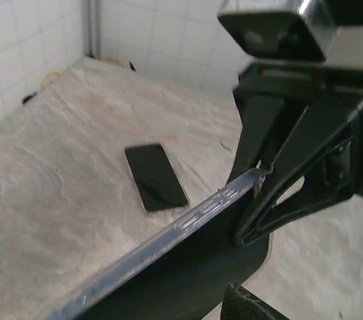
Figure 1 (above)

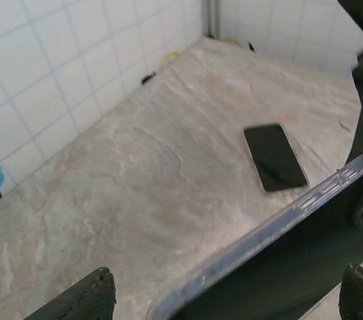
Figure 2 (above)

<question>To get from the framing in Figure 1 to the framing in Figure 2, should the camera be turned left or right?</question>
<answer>left</answer>
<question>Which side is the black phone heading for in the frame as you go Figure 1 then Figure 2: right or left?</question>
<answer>right</answer>
